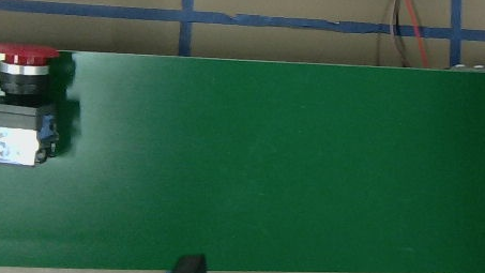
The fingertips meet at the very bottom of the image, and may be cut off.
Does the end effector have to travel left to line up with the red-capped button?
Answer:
yes
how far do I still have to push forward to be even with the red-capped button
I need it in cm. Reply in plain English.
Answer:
The forward distance from the fingertips along the gripper's axis to the red-capped button is 17.8 cm.
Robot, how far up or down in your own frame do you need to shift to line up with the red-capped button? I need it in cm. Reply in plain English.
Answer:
The TCP, moving up or down in the tool frame to center on the red-capped button, needs to go 5.8 cm up.
